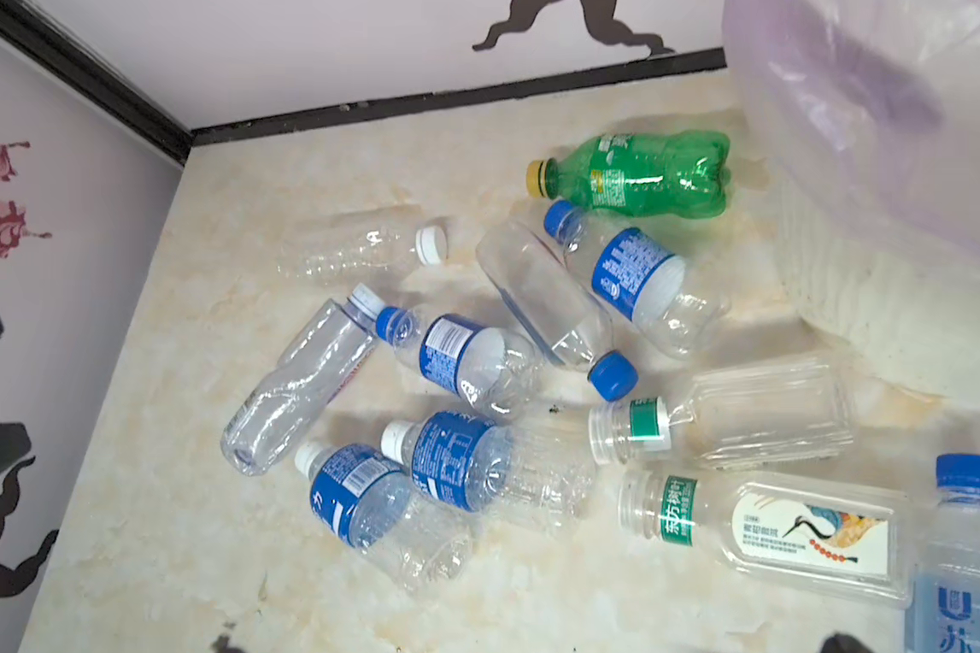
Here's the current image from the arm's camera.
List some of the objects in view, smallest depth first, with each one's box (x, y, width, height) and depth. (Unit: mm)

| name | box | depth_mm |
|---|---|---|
| clear plastic bottle | [619, 469, 292, 137] | 309 |
| clear plastic bottle | [588, 352, 266, 116] | 388 |
| clear plastic bottle | [542, 201, 186, 157] | 390 |
| clear plastic bottle | [477, 219, 161, 181] | 414 |
| clear plastic bottle | [294, 442, 178, 150] | 417 |
| green plastic bottle | [527, 131, 203, 88] | 419 |
| soda water bottle | [356, 285, 187, 135] | 423 |
| clear plastic bottle | [382, 411, 214, 121] | 440 |
| clear plastic bottle | [220, 298, 156, 178] | 498 |
| clear plastic bottle | [280, 206, 169, 80] | 569 |

